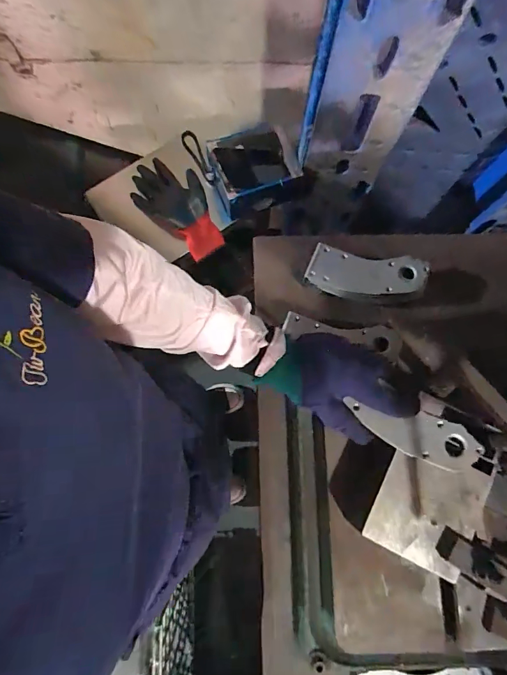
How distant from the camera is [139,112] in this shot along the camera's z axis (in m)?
0.831

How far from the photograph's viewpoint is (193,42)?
69.6 centimetres

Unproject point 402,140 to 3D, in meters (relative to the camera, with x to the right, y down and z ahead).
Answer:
(0.311, -0.413, 0.841)

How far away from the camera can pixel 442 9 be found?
1.477 feet

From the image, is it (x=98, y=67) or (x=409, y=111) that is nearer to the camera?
(x=409, y=111)

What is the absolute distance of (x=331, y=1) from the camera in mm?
589

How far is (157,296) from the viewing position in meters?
0.387

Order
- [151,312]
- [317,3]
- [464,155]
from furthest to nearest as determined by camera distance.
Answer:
[464,155] > [317,3] > [151,312]

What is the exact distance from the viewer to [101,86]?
78.3cm

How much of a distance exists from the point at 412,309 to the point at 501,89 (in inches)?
16.60

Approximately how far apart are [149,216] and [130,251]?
18.20 inches

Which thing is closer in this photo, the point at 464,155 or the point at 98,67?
the point at 98,67

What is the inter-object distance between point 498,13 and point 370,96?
8.27 inches

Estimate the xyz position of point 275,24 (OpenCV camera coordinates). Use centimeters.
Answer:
(3.6, -51.5, 66.2)

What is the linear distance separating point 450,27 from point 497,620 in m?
0.721

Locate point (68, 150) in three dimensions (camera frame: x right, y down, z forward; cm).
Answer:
(-40.7, -41.1, 88.6)

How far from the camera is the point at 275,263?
68.6 centimetres

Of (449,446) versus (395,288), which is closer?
(449,446)

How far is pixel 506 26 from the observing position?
23.24 inches

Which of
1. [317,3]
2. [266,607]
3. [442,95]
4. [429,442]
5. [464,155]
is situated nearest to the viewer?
[429,442]

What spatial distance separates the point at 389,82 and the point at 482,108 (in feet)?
1.004

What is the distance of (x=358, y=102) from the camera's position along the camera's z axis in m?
0.591

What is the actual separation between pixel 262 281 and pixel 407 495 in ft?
1.302
